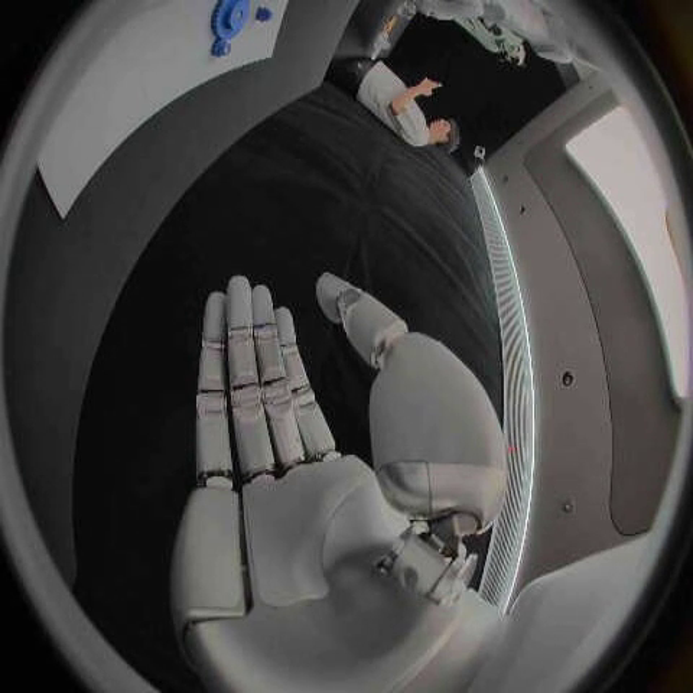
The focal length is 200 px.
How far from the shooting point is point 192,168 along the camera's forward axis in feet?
0.68
